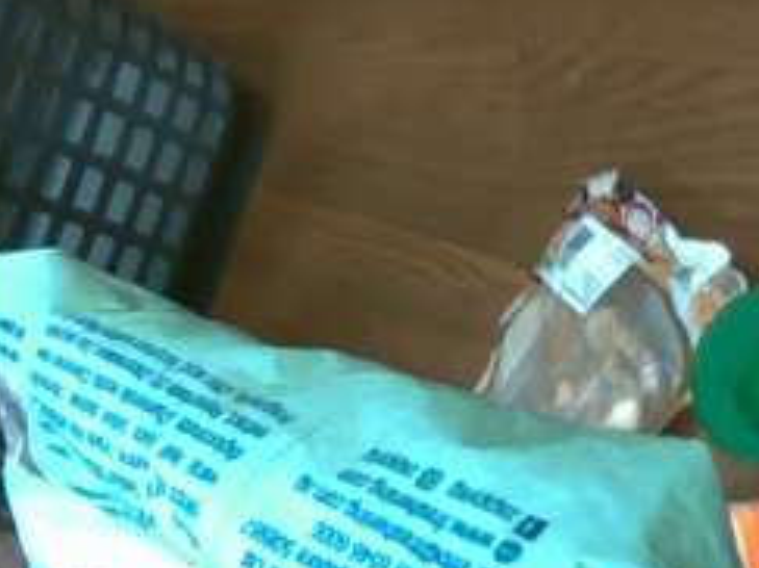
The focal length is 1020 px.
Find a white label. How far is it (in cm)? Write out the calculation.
Location: (591, 260)
Edge pixels: (561, 294), (613, 235)
Apparent span = √((613 − 561)² + (294 − 235)²) = 79 px
True span ≈ 3.7 cm
Depth = focal length × true span ÷ apparent span = 1020 × 3.7 ÷ 79 = 47.8 cm
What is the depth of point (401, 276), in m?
0.612
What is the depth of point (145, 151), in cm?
65.4
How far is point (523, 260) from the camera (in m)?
0.554
